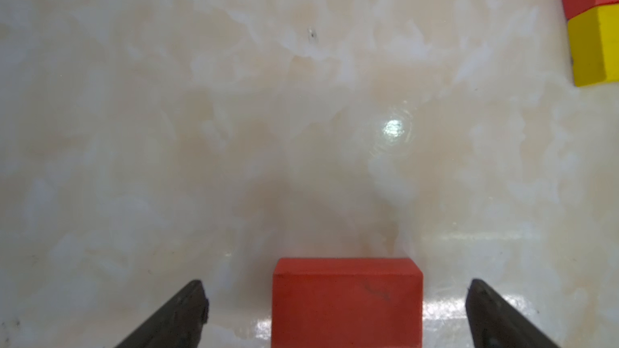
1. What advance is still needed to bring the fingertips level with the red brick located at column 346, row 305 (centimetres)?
0.6 cm ahead.
